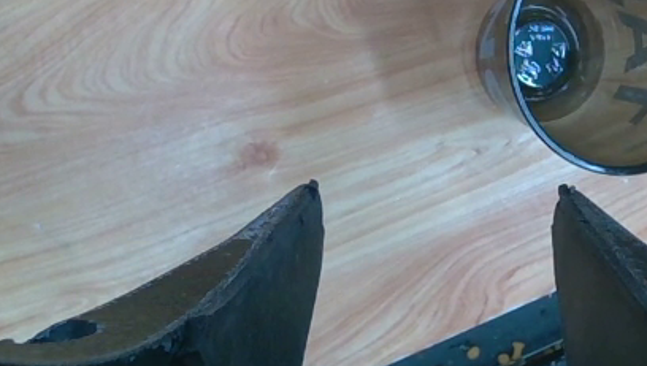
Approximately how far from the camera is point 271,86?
0.31 meters

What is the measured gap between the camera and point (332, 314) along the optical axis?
1.075 feet

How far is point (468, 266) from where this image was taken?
32.8 centimetres

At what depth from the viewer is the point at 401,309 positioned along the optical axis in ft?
1.08

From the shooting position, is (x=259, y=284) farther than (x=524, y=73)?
No

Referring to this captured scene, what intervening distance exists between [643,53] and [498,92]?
2.66 inches

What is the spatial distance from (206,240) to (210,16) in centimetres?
9.8

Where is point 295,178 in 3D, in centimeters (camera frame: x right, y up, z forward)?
(-1.1, 0.3, 31.7)

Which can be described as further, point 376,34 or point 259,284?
point 376,34

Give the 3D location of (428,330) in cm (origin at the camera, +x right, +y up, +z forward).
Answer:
(5.1, -7.0, 33.1)

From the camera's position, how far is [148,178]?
12.34 inches

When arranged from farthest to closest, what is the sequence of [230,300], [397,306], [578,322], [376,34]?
1. [397,306]
2. [376,34]
3. [578,322]
4. [230,300]

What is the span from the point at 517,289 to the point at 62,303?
0.670 ft

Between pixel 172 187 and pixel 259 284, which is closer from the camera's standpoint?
pixel 259 284

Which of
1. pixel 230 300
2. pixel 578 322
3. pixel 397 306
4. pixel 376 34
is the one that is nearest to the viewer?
pixel 230 300

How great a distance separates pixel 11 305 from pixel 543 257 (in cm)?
23.7

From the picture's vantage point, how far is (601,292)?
3.98 inches

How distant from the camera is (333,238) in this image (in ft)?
1.06

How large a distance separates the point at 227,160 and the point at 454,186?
10.4 cm

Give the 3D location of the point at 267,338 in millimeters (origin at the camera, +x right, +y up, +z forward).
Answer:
(-7, -22, 104)

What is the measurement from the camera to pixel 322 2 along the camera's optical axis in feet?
1.00

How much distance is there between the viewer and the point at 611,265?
95 mm

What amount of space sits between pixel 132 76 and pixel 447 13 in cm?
14.0
